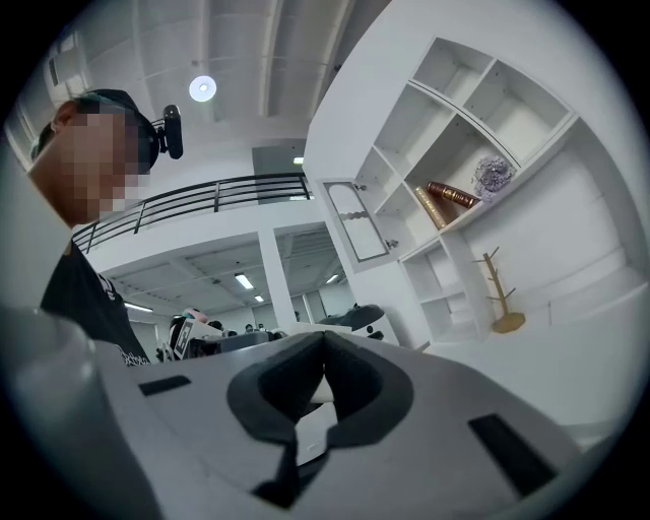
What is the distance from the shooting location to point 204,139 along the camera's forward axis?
247.2 centimetres

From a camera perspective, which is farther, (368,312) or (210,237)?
(210,237)

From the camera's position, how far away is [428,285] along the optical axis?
76.9 centimetres

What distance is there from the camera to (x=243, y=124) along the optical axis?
9.224 ft

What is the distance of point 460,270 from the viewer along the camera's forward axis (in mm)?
514

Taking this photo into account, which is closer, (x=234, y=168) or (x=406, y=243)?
(x=406, y=243)

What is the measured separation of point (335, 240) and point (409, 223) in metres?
1.16

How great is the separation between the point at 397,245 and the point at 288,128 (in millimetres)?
4066

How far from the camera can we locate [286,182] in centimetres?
259.6

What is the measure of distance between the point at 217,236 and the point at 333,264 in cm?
350.2

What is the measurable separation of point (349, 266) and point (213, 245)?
6.011 feet

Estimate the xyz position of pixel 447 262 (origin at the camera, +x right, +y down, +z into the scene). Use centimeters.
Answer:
(69.9, 2.2, 74.7)

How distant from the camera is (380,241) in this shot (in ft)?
2.67

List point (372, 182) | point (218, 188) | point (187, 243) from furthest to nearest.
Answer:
point (218, 188), point (187, 243), point (372, 182)

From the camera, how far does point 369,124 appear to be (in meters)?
0.96

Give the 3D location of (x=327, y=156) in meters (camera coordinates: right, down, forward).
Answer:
(0.025, -1.242, 1.674)

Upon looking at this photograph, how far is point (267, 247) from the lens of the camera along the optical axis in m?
1.83

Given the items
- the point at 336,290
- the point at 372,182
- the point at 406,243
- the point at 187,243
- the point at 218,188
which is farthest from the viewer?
the point at 336,290

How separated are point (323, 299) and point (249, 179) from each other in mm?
4658

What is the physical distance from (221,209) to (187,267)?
4.120ft

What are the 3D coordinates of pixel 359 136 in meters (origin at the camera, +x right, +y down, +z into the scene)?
(0.290, -1.057, 1.109)

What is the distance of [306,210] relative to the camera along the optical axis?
2168 mm

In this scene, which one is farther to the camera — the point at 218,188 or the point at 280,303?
the point at 218,188
